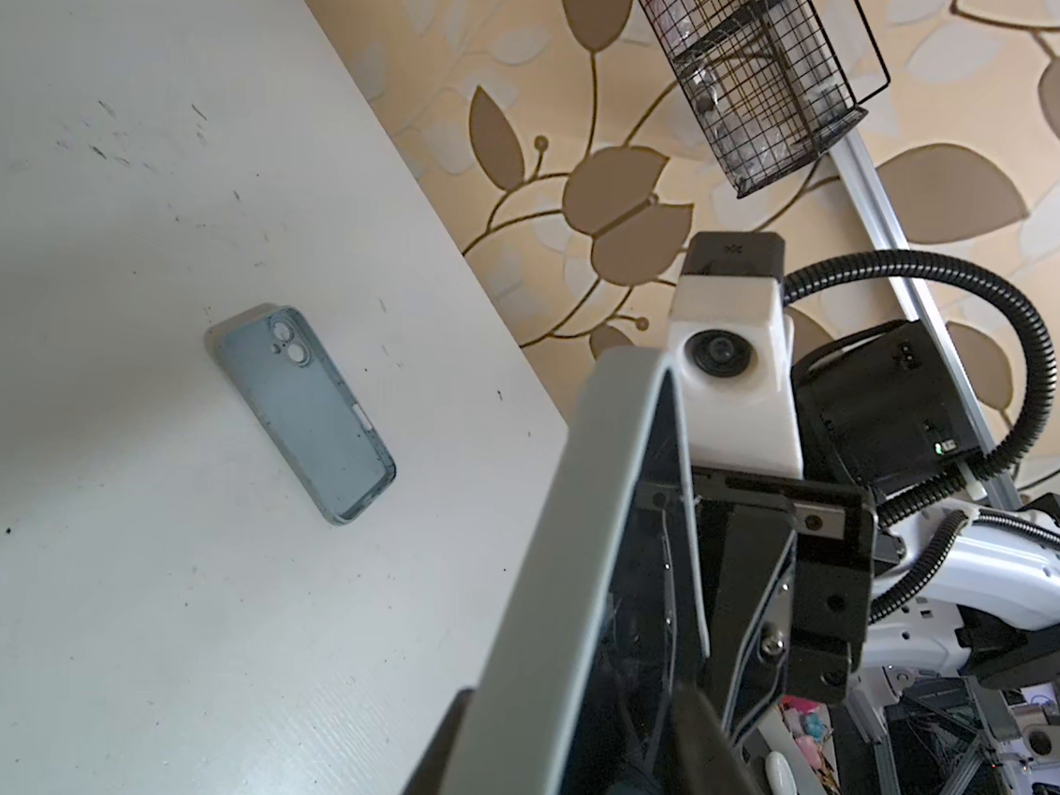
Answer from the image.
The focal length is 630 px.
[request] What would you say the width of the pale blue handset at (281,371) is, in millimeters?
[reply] 70 millimeters
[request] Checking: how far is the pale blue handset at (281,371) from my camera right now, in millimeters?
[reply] 451 millimeters
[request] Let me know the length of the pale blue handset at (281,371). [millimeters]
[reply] 155 millimeters
